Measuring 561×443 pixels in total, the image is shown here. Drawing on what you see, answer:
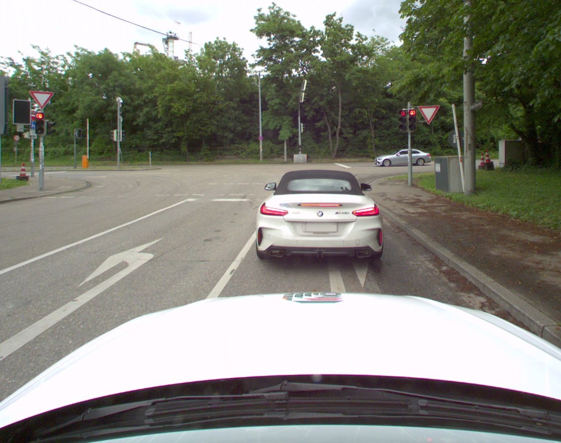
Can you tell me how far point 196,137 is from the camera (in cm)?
3891

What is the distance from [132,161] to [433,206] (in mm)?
38648

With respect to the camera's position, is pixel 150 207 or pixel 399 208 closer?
pixel 399 208

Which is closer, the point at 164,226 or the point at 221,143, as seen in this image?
the point at 164,226

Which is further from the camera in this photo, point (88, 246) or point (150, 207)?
point (150, 207)

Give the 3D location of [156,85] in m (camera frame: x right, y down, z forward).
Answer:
(-12.84, -14.01, 36.51)

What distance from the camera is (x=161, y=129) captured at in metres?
39.7

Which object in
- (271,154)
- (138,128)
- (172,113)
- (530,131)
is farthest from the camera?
(138,128)

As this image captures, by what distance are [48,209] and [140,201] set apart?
8.13 ft

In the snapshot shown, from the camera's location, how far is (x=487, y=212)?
27.1 ft

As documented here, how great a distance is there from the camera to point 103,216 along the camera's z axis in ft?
31.0

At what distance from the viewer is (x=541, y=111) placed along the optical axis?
1738 cm

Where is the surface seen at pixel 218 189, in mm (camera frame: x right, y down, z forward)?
(-2503, -1342, 15061)

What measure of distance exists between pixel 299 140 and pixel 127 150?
19901 millimetres

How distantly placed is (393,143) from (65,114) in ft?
131

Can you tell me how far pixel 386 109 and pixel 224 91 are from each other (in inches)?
751

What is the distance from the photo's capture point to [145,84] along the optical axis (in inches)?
1484

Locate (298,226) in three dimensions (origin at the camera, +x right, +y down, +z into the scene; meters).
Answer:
(0.25, 0.06, 4.84)

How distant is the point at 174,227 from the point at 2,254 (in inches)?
111

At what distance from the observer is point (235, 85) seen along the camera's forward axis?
38669 mm

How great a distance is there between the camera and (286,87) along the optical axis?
38952 mm

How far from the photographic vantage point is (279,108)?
39.2 meters

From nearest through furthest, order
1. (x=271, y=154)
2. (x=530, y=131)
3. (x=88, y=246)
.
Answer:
1. (x=88, y=246)
2. (x=530, y=131)
3. (x=271, y=154)
